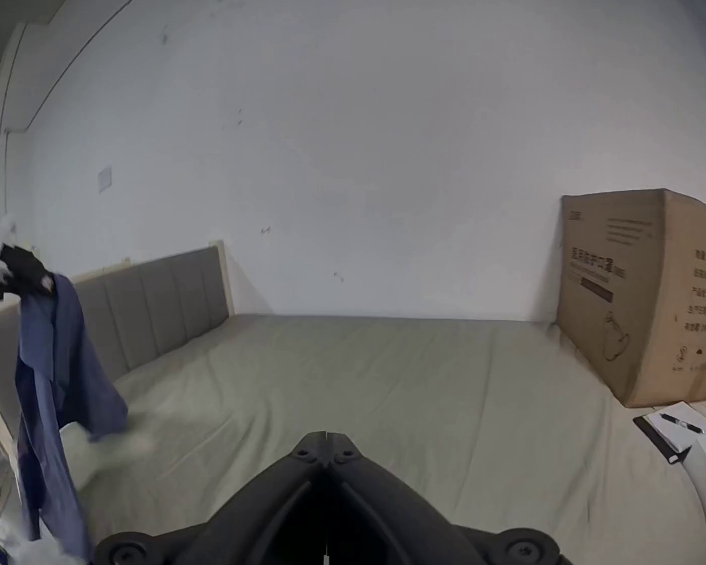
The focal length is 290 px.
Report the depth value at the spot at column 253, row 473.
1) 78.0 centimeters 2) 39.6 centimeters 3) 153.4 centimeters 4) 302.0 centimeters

2) 39.6 centimeters

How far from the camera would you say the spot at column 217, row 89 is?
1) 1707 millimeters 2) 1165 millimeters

2) 1165 millimeters

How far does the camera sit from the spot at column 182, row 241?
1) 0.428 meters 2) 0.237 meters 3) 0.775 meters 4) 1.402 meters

4) 1.402 meters

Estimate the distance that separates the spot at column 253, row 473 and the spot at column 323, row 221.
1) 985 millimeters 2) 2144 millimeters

1) 985 millimeters

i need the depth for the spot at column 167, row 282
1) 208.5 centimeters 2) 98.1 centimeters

2) 98.1 centimeters

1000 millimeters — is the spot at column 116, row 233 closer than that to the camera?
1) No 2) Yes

1) No

